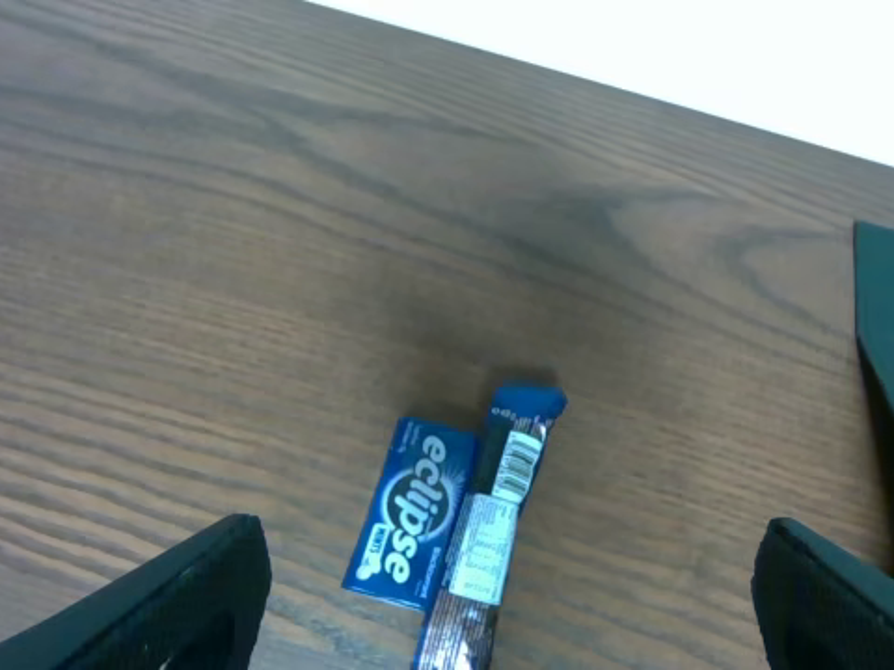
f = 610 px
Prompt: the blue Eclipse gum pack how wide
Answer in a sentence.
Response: The blue Eclipse gum pack is approximately 3.6 cm in width.

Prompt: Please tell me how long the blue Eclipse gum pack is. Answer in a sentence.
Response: Judging from the image, the blue Eclipse gum pack is about 7.4 cm long.

